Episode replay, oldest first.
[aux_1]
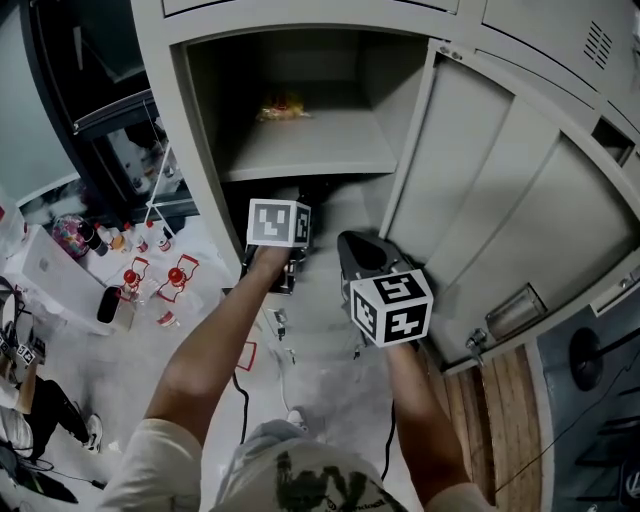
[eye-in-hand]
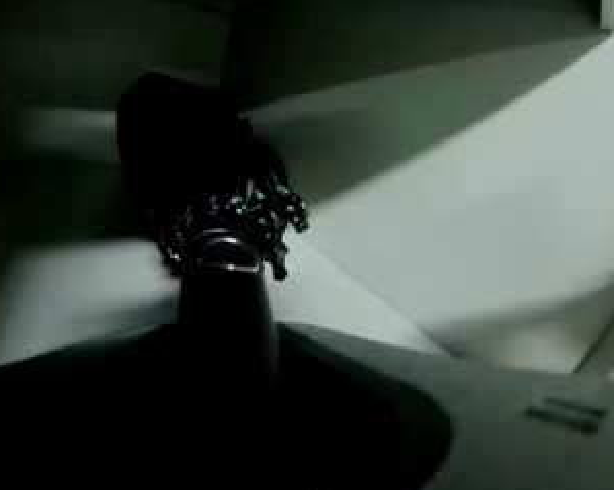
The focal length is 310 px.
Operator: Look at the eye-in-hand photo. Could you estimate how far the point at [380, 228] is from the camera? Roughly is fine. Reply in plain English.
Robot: Around 0.22 metres.
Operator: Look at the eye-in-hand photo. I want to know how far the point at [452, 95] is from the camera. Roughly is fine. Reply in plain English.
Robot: Looks like 0.17 metres.
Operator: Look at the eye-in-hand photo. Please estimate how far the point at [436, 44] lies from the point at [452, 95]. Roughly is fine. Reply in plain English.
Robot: Approximately 0.03 metres.
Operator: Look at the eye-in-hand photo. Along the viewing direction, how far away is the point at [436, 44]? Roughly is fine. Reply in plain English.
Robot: The camera is 0.17 metres from the point at [436, 44].
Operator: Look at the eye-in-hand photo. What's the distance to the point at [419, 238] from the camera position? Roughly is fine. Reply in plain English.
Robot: The point at [419, 238] sits about 0.20 metres away.
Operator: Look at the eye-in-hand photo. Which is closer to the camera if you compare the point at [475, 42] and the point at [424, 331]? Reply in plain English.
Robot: That would be the point at [475, 42].
